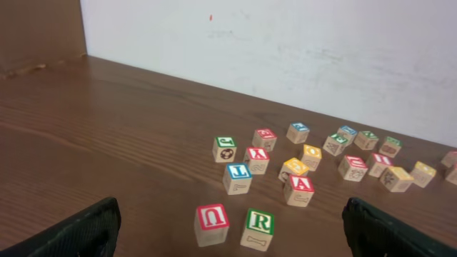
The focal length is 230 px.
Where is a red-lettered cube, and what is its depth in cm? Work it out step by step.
Location: (211, 224)
Endpoints: (194, 227), (228, 221)
Size in pixels = √((228 − 194)² + (227 − 221)²) = 35 px
Real size ≈ 3.7 cm
Distance = focal length × real size / size in pixels = 230 × 3.7 / 35 = 24.3 cm
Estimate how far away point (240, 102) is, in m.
0.57
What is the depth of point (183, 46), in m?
0.60
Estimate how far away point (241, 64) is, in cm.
58.9
